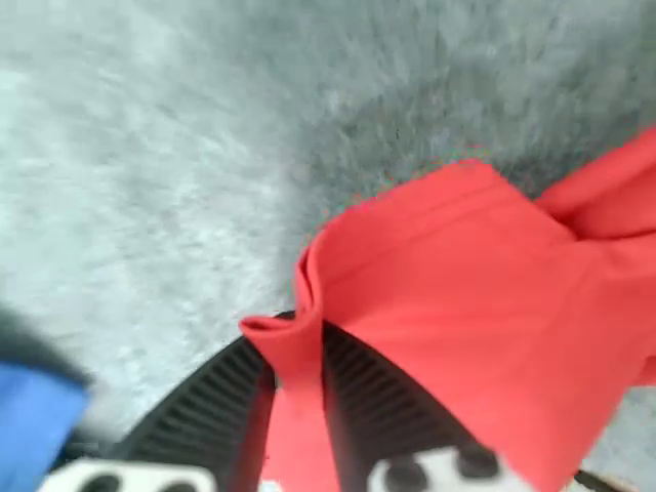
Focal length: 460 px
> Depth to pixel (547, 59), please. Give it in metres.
Around 0.154 m.
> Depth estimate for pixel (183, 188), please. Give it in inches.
It's about 6.6 in away.
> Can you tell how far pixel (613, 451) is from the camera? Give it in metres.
Pixel (613, 451) sits about 0.233 m away.
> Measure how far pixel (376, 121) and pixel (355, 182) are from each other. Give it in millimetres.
Roughly 23 mm.
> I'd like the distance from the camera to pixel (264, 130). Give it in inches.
The camera is 6.3 in from pixel (264, 130).
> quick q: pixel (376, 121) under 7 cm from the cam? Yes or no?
No
